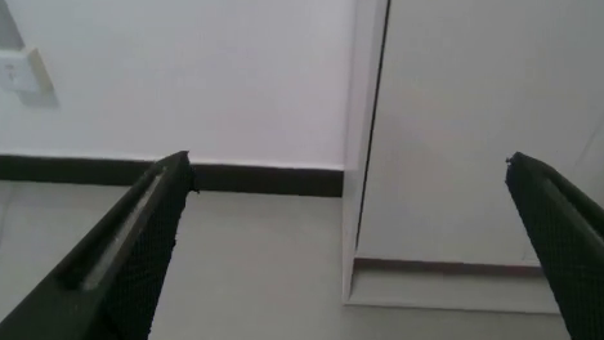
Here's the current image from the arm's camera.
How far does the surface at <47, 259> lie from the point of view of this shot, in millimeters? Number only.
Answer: 647
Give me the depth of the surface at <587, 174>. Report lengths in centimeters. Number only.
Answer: 41.7
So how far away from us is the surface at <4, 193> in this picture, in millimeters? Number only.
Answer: 739
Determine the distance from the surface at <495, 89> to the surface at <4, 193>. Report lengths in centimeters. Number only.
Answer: 79.6
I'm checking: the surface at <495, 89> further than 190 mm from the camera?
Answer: yes
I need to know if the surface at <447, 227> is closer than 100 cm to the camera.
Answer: yes
